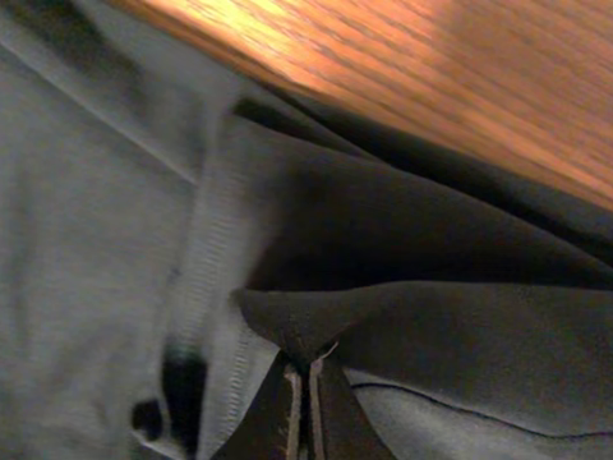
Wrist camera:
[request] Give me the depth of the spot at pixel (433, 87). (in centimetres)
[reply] 15
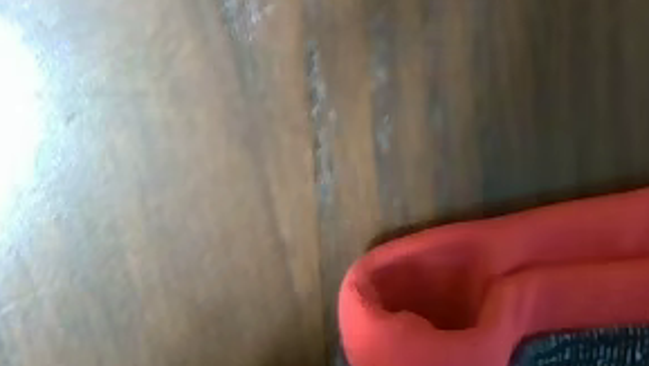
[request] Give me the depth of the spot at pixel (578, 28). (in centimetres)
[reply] 9
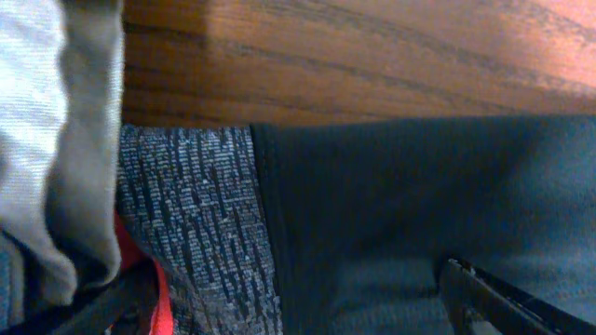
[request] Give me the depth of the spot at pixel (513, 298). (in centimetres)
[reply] 7
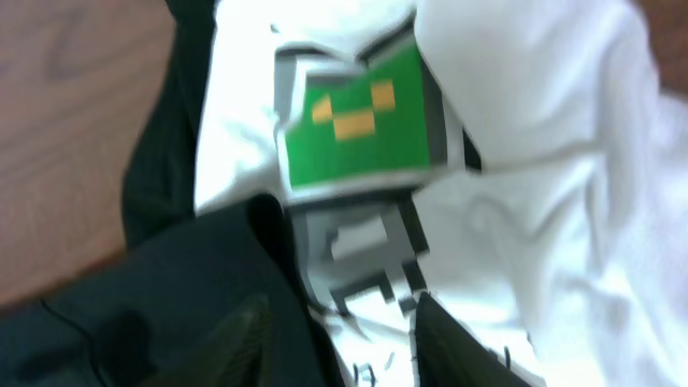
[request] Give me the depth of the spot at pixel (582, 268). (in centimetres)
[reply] 11
